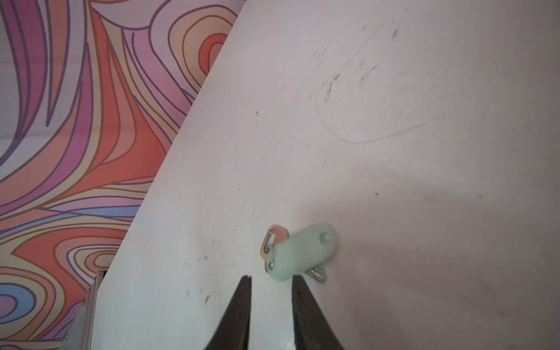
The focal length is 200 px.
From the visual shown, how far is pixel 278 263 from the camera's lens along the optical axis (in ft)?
0.43

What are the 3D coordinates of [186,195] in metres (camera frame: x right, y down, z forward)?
(-0.116, 0.028, 0.277)

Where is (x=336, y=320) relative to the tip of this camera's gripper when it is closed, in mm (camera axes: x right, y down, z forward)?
(36, 21, 8)

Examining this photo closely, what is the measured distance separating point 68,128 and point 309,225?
1.504 ft

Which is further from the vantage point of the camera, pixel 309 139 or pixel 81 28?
pixel 81 28

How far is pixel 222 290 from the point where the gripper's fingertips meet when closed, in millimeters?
93

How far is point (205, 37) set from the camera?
40.9 cm

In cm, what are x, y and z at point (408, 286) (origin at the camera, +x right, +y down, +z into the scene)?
(6.3, 4.7, 8.8)

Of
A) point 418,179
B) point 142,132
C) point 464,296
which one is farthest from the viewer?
point 142,132

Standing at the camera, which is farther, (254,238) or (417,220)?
(254,238)

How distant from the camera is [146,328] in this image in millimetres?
235

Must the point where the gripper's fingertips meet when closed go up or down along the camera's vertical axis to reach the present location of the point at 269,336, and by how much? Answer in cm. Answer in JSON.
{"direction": "down", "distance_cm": 4.6}

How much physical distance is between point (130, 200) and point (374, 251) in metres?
0.51

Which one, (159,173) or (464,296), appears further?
(159,173)

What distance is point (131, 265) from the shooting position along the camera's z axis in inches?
13.26

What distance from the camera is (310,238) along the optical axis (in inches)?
4.83

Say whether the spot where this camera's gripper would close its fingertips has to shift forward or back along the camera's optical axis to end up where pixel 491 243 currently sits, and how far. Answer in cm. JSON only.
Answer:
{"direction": "back", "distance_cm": 1.9}

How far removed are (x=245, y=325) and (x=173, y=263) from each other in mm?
209

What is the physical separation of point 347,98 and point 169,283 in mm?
262

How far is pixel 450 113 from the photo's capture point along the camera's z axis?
3.87 inches

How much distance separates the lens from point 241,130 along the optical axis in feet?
0.76

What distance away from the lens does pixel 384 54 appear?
13.5 centimetres

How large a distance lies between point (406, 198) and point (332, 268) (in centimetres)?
5.4

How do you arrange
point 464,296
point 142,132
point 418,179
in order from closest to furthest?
point 464,296 → point 418,179 → point 142,132

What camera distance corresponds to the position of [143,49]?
1.193 ft

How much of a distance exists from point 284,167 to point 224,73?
241mm

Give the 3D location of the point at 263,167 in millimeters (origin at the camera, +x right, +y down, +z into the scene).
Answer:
(-5, -6, 183)
